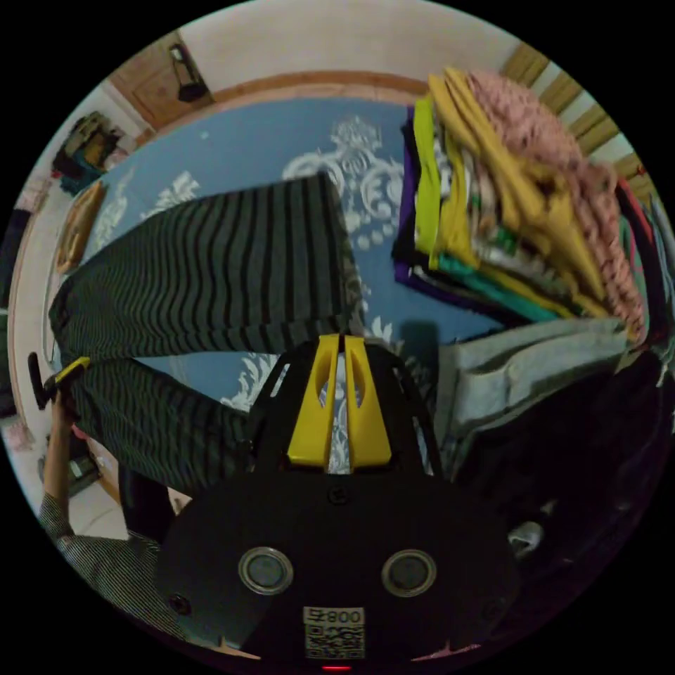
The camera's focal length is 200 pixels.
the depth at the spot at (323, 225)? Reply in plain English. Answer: Judging by eye, the spot at (323, 225) is 255 mm from the camera.
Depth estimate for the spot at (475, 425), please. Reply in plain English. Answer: The spot at (475, 425) has a depth from the camera of 125 mm.
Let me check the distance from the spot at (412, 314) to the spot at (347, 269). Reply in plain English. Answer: Measured point to point, the spot at (412, 314) and the spot at (347, 269) are 116 mm apart.
